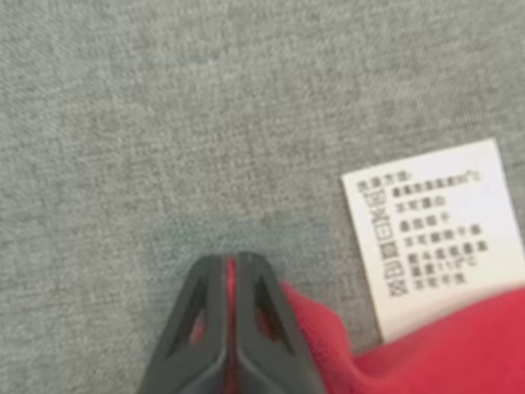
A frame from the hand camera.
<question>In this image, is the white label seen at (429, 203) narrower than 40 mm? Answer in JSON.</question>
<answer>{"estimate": true}</answer>
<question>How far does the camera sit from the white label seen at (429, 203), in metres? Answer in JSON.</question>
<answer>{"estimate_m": 0.09}</answer>
